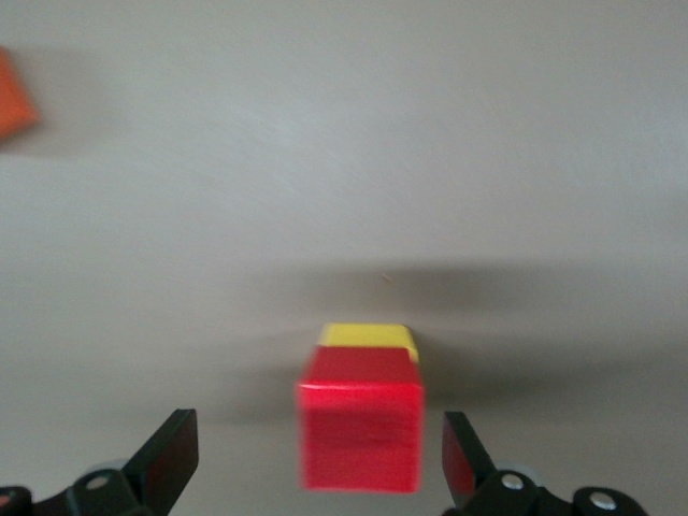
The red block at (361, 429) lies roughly 2 centimetres from the fingertips.
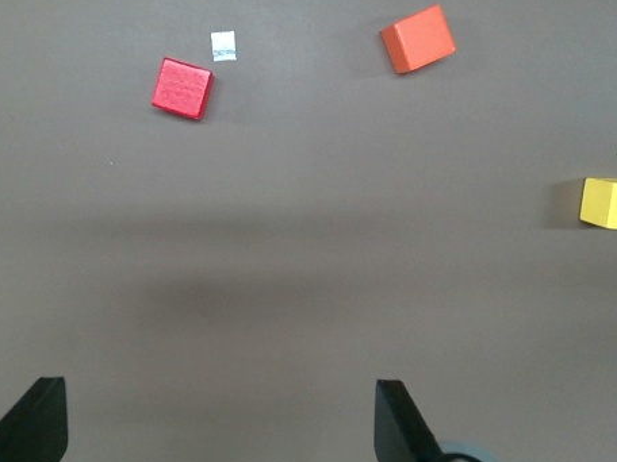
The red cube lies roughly 40 centimetres from the fingertips.
